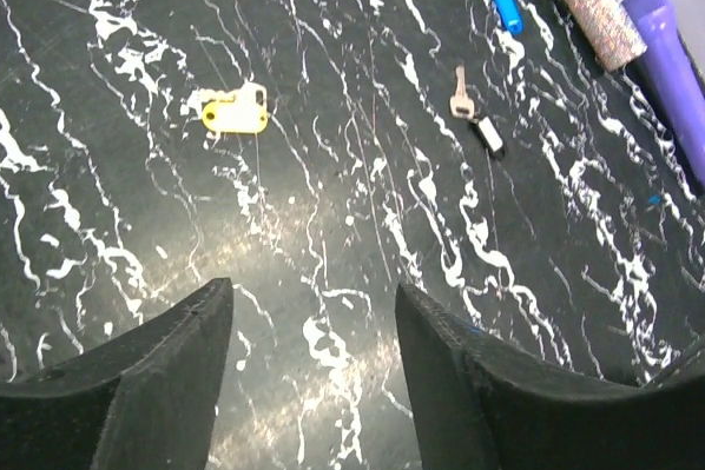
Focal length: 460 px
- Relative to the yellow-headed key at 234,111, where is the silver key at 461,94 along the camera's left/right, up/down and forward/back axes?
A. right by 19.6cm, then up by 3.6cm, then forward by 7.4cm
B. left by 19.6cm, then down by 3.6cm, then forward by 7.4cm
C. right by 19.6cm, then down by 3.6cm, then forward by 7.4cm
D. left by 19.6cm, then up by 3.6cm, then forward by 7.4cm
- A
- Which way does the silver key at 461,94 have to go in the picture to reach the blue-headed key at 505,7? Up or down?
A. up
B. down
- A
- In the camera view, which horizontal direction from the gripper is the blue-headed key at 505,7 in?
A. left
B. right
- B
